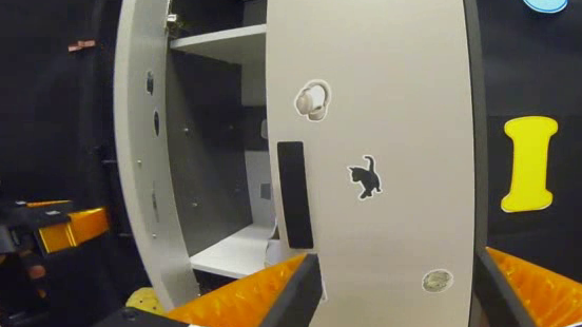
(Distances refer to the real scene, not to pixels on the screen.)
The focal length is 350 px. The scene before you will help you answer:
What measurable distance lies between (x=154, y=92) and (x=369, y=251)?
40.8 centimetres

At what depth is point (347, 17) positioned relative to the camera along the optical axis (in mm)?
389

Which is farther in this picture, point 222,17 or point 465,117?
point 222,17

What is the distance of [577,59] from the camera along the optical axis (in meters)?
0.67

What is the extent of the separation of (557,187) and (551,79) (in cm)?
37.7

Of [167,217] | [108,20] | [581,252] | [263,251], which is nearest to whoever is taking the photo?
[167,217]

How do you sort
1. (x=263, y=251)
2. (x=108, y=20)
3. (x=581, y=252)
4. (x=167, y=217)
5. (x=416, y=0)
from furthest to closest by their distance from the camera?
1. (x=108, y=20)
2. (x=581, y=252)
3. (x=263, y=251)
4. (x=167, y=217)
5. (x=416, y=0)

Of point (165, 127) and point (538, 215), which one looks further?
point (538, 215)

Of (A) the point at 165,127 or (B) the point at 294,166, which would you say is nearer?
(B) the point at 294,166

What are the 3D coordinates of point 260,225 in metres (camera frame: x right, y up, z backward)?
(-0.080, -0.174, -0.833)

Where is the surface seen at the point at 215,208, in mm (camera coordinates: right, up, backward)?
(-166, -112, -720)

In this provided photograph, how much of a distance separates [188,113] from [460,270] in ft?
1.82

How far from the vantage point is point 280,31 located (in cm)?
41.9

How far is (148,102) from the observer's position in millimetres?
460

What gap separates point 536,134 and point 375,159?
68.2 centimetres

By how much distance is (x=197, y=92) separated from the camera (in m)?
0.65

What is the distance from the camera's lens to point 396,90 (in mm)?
390

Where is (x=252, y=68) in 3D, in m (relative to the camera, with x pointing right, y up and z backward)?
(-0.102, 0.257, -0.798)

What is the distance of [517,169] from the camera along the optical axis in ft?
2.66

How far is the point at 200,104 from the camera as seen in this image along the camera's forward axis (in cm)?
66.6

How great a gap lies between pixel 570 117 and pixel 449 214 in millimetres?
704

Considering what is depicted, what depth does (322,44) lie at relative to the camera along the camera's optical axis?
15.99 inches

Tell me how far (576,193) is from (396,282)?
77.5 centimetres
